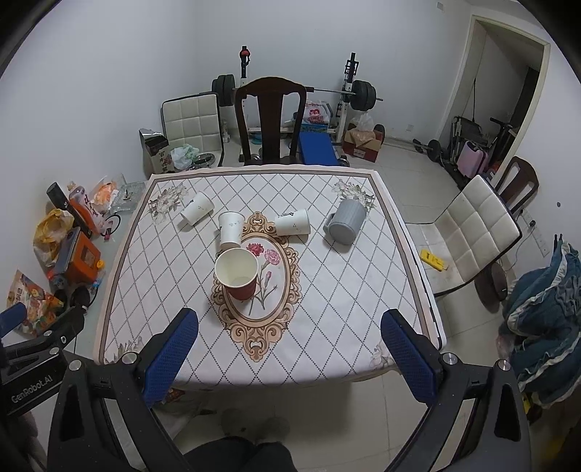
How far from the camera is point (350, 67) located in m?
1.530

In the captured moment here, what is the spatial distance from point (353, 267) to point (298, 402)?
82.9 centimetres

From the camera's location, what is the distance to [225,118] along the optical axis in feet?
6.714

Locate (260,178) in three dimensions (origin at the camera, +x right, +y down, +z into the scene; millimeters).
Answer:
(-97, -240, 753)

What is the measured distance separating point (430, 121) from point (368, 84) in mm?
1304

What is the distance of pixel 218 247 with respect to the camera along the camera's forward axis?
1.913 feet

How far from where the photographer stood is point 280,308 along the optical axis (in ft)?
1.627

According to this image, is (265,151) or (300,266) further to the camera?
(265,151)

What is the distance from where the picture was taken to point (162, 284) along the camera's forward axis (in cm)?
50.9

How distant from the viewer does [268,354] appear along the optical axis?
1.425ft

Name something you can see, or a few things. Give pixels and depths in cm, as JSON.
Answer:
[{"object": "red paper cup", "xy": [238, 274], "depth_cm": 45.2}, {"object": "grey mug", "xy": [345, 222], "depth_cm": 55.4}, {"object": "patterned tablecloth", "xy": [345, 291], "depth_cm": 52.9}, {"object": "white paper cup", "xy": [231, 230], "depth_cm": 54.6}, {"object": "white chair", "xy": [472, 232], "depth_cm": 82.3}]

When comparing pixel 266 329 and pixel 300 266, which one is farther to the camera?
pixel 300 266

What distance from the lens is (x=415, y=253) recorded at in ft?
1.971

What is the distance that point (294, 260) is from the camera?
57.3cm

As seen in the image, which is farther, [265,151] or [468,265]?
[265,151]

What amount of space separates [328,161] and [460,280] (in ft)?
4.392

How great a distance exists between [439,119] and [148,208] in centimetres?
331.4

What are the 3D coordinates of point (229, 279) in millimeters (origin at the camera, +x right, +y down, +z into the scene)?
(-120, 65, 441)
